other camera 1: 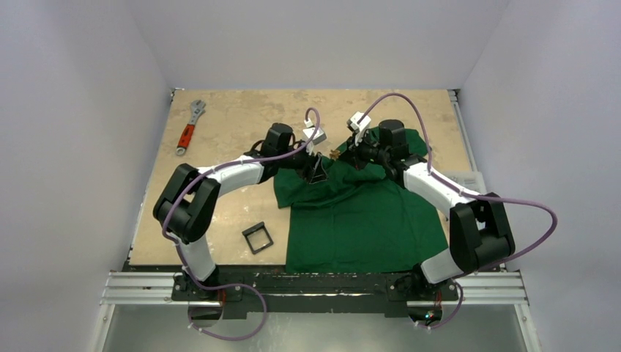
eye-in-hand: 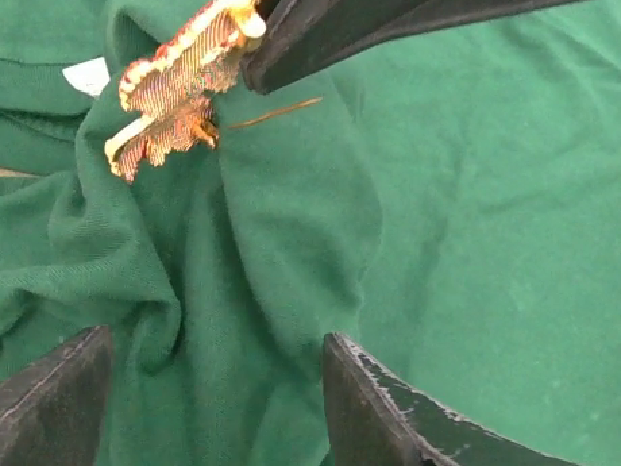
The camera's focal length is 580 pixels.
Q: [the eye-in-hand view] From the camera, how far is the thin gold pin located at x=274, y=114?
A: 0.149 m
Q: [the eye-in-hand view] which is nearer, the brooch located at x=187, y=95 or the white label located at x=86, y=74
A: the brooch
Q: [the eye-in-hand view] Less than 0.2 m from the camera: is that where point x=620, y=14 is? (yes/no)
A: no
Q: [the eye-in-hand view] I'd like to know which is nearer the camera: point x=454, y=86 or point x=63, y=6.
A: point x=63, y=6
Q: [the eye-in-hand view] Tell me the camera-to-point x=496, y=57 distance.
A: 0.342 m
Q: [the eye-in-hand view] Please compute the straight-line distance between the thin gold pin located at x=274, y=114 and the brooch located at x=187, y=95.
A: 0.045 m
